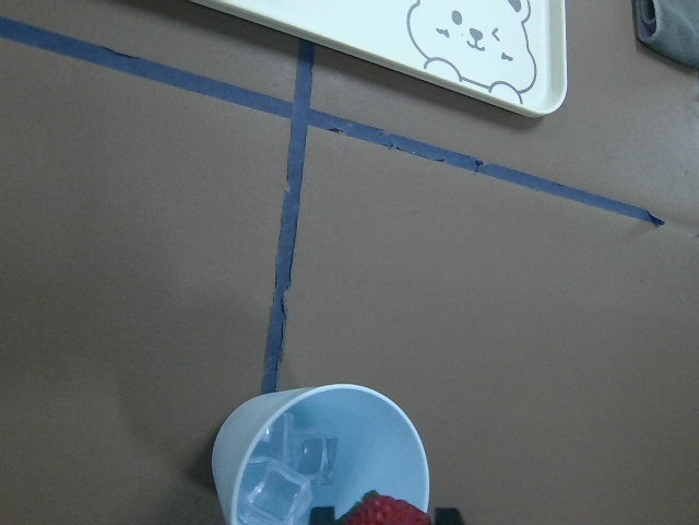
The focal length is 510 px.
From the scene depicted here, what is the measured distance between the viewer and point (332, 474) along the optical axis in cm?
24.0

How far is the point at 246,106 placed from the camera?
270 mm

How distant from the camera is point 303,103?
11.25 inches

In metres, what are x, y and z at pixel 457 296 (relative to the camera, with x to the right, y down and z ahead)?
(0.066, 0.019, 0.314)

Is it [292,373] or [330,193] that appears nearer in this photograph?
[292,373]

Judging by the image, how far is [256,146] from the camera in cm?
27.0

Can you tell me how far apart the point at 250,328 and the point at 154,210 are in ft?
0.241

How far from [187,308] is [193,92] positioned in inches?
4.33

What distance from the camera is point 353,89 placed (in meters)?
0.302

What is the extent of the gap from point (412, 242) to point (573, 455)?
183 millimetres

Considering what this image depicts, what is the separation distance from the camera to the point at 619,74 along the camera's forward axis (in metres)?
0.420

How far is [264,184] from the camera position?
0.269 meters

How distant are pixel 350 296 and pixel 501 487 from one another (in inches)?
5.98

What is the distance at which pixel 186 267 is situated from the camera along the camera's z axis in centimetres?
24.5

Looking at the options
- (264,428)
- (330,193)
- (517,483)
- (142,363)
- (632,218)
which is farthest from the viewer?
(632,218)

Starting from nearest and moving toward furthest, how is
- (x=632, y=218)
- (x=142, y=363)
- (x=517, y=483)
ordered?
(x=142, y=363)
(x=517, y=483)
(x=632, y=218)

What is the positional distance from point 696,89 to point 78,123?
1.693 ft

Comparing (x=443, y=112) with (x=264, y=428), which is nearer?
(x=264, y=428)

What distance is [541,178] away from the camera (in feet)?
1.185

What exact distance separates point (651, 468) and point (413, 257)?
248 millimetres

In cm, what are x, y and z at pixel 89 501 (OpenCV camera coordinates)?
(-11.0, 10.0, 21.4)

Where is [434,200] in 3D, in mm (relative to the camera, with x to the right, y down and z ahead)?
(52, -40, 317)

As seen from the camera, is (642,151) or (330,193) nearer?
(330,193)
